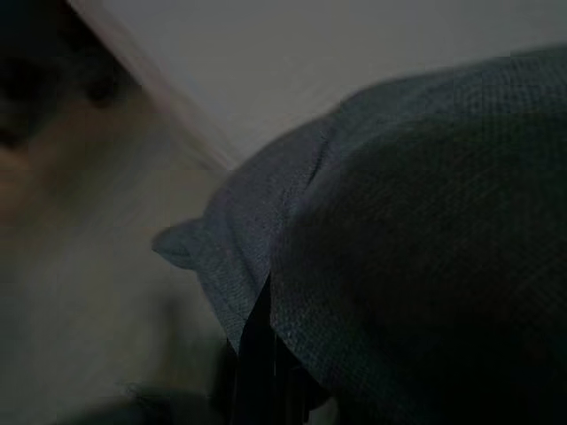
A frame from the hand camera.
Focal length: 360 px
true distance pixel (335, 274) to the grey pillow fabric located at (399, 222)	0.6 inches
